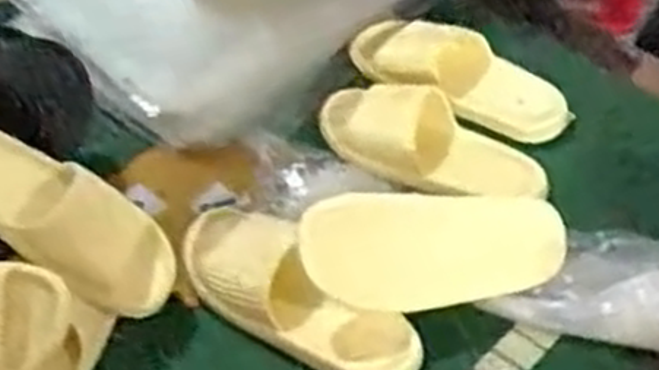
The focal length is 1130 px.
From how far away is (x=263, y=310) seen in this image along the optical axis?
1007 mm

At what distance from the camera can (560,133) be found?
3.877ft

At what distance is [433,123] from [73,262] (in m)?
0.392

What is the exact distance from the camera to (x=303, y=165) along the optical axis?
1111 millimetres

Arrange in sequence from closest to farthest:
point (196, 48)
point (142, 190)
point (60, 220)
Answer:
point (60, 220) < point (142, 190) < point (196, 48)

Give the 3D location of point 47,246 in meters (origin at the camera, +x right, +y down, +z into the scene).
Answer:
(-0.238, 0.052, 0.951)

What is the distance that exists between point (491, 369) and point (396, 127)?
26.8cm

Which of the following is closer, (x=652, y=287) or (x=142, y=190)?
(x=652, y=287)

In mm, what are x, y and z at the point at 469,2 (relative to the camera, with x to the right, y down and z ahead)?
(161, -210, 1297)

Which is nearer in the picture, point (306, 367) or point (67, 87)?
point (306, 367)

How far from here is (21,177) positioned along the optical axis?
96.3cm

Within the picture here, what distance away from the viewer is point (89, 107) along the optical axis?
3.761 feet

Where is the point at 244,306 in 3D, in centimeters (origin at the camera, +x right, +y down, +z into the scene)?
(-7.6, 10.9, 101.4)

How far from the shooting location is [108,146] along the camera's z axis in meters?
1.151

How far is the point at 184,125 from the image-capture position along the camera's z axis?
3.747 ft

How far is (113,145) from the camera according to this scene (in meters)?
1.151

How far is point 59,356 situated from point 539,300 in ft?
1.371

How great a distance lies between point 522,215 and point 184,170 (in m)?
0.344

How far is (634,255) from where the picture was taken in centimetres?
104.1

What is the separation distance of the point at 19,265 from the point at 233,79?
435mm

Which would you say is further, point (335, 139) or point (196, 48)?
point (196, 48)

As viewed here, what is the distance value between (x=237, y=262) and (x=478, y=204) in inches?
8.73

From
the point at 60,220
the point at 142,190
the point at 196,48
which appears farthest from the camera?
the point at 196,48
